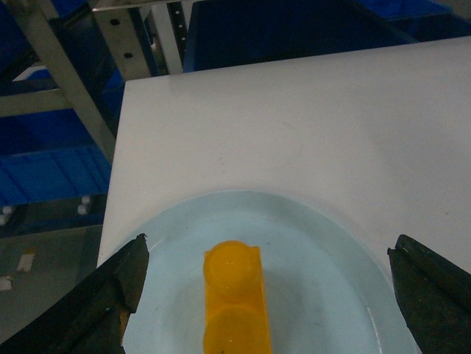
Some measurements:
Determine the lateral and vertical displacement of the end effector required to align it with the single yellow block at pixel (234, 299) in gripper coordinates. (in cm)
Move 1.2 cm left and 4.4 cm down.
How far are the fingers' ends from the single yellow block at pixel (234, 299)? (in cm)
4.7 cm in a straight line.
